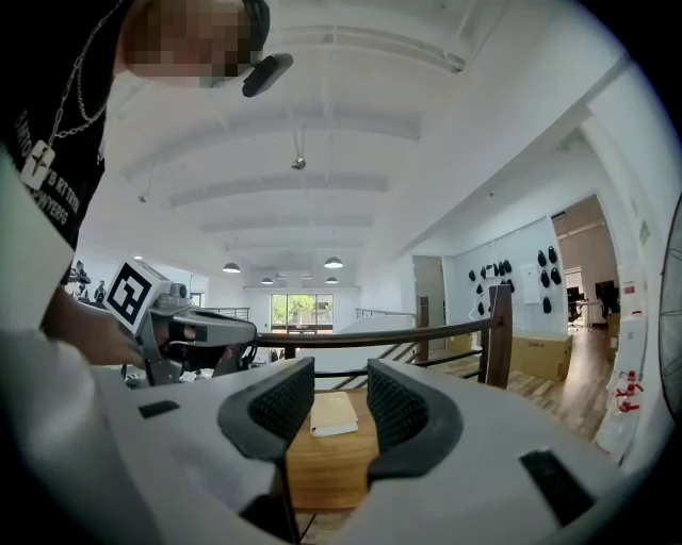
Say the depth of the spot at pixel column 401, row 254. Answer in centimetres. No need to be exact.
314 centimetres
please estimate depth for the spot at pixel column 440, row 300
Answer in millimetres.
3617 millimetres
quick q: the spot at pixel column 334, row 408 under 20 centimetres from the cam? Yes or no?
no
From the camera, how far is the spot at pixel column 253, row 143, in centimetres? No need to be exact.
196 centimetres
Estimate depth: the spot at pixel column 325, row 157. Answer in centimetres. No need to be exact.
244 centimetres
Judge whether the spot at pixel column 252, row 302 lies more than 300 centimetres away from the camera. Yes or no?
yes
